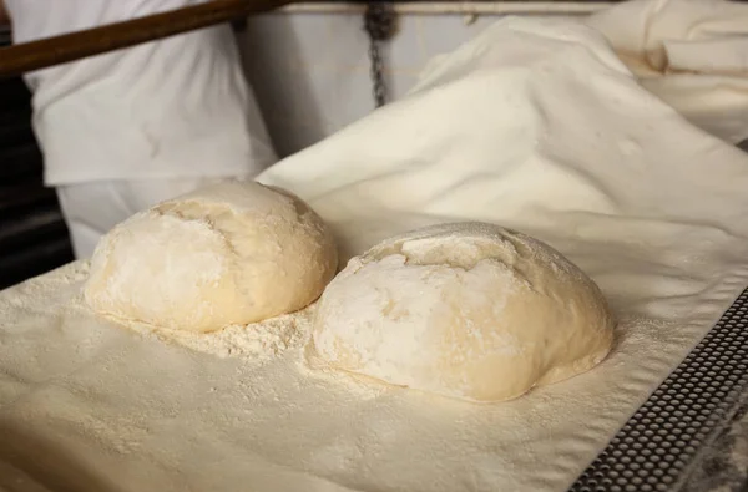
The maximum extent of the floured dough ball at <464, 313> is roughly 250 mm.
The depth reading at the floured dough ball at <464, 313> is 971 mm.
